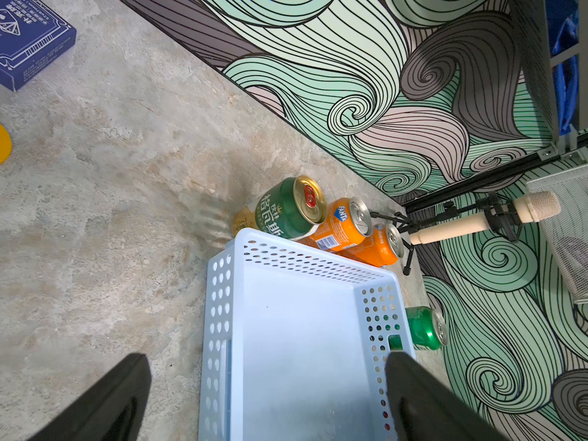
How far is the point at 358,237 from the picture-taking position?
338mm

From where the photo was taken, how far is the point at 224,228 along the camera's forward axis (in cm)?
31.6

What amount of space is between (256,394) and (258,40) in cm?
48.7

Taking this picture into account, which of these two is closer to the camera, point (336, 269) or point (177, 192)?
point (177, 192)

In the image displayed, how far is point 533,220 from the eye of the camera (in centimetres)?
48.9

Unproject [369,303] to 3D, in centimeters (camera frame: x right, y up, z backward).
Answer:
(13.4, -14.3, -46.9)

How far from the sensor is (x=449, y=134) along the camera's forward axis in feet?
2.182

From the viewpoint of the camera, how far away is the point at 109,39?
278 millimetres

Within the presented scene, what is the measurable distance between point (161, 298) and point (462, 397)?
0.871 m

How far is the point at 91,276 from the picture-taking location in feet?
0.643

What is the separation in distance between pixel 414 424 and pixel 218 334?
18.6cm

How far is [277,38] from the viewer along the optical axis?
41.6 centimetres

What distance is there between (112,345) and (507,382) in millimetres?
905

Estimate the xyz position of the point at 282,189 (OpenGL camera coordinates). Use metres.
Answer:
(-0.015, 0.031, -0.270)

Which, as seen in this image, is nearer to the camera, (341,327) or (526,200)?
(341,327)

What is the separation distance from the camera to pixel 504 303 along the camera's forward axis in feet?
2.405

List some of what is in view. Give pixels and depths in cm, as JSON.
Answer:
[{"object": "light-blue basket", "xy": [300, 256], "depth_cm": 30.9}, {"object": "orange can", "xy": [342, 226], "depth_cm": 33.3}, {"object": "green gold-topped can", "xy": [285, 214], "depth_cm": 26.3}]

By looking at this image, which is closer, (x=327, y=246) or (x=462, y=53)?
(x=327, y=246)
